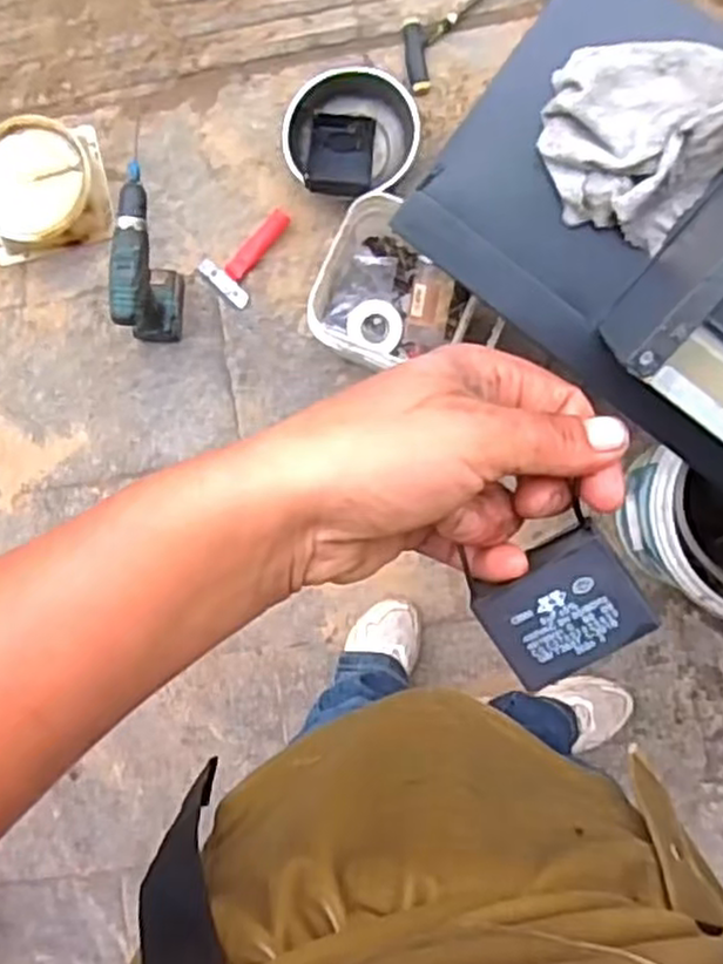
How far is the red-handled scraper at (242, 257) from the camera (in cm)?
131.8
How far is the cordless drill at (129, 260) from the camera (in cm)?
123.9
